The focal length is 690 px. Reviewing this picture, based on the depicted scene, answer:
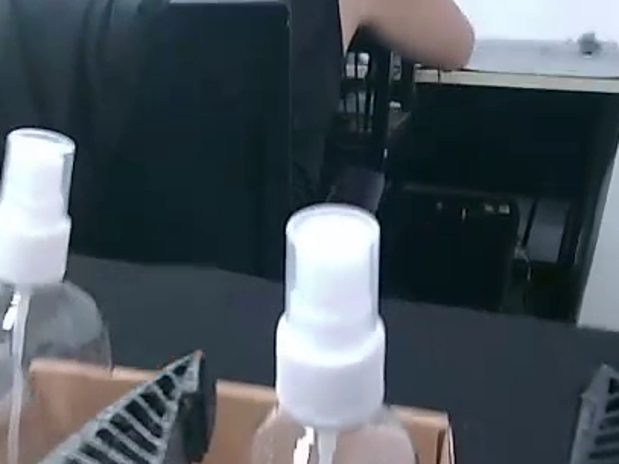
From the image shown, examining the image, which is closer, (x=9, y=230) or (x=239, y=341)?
(x=9, y=230)

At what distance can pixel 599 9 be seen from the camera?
1538 millimetres

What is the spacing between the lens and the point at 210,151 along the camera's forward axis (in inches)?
27.83

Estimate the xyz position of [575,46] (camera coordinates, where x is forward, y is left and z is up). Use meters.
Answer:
(1.610, -0.602, 0.420)

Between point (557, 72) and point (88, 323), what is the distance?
1.40 meters

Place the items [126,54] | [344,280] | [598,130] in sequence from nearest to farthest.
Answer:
[344,280] < [126,54] < [598,130]

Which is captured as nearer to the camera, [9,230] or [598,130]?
[9,230]

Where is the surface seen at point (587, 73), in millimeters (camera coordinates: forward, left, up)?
(1438, -563, 320)

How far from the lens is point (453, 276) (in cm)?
168.6

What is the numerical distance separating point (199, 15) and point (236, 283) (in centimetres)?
28.8

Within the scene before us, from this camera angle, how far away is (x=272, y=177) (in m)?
0.73

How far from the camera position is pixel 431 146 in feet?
5.19

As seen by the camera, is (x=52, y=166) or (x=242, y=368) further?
(x=242, y=368)

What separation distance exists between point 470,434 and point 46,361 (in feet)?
0.61

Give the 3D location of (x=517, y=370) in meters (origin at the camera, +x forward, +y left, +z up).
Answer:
(0.345, -0.103, -0.069)

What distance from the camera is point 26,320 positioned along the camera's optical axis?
0.19 metres

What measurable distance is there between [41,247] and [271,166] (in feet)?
1.79

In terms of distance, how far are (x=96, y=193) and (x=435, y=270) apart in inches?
43.92

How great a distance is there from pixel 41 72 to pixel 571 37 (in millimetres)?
1311

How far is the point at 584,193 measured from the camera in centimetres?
161.0

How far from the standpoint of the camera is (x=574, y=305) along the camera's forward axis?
1672mm

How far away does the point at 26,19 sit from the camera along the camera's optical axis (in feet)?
2.02

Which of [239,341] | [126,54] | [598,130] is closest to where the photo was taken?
[239,341]
